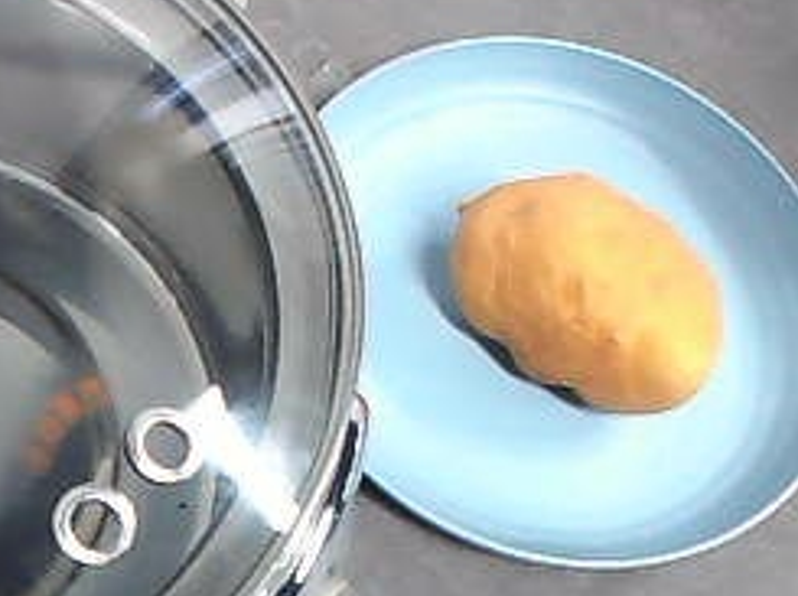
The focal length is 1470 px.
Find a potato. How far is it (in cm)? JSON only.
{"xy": [584, 288], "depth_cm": 44.7}
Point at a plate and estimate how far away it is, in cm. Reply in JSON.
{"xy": [780, 311], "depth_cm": 51.8}
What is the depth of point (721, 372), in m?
0.508
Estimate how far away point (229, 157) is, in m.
0.366
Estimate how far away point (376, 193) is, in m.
0.508
